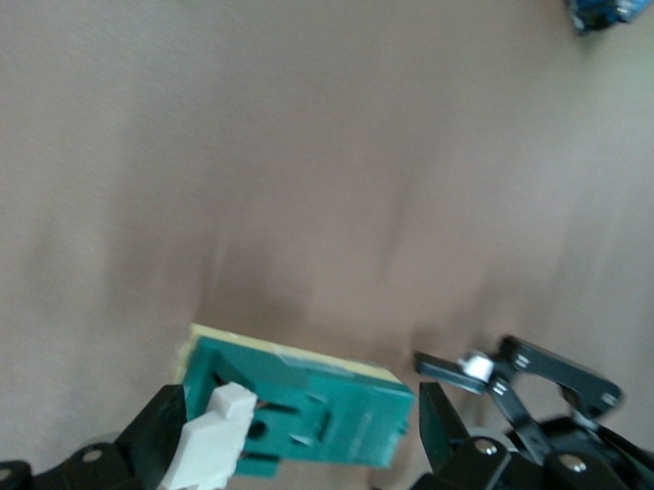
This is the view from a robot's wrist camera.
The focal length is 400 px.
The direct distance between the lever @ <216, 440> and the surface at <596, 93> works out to 310 millimeters.
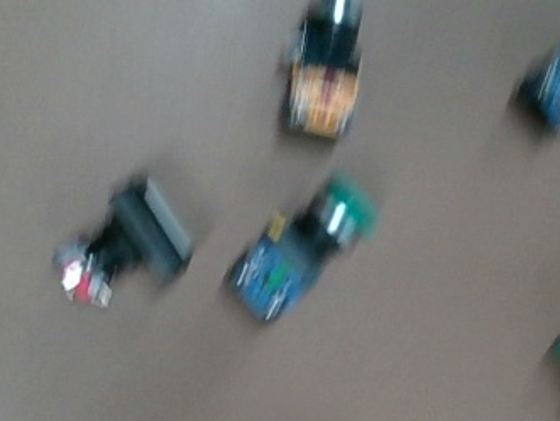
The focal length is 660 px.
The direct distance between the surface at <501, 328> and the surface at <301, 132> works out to 172 millimeters.
